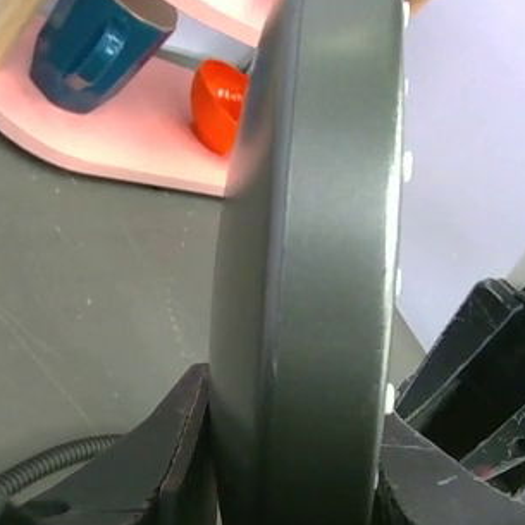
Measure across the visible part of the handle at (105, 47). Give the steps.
Actual span: about 5.0 cm
Edges: (77, 80), (123, 28)
Span in pixels = sqrt((123 - 77)^2 + (80 - 28)^2) = 69 px
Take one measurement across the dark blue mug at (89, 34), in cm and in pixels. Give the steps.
Actual span: about 7.5 cm
Edges: (55, 5), (133, 72)
Span in pixels = sqrt((133 - 55)^2 + (72 - 5)^2) = 103 px
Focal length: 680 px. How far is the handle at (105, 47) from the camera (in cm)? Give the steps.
Distance = focal length * actual span / span in pixels = 680 * 5.0 / 69 = 49.3 cm
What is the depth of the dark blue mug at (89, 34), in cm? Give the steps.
Distance = focal length * actual span / span in pixels = 680 * 7.5 / 103 = 49.5 cm
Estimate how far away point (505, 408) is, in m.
0.298
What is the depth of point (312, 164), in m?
0.078
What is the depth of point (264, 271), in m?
0.079
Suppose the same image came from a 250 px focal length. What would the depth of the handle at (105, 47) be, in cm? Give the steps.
Distance = focal length * actual span / span in pixels = 250 * 5.0 / 69 = 18.1 cm
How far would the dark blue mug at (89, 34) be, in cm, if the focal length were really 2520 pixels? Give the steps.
Distance = focal length * actual span / span in pixels = 2520 * 7.5 / 103 = 183.5 cm
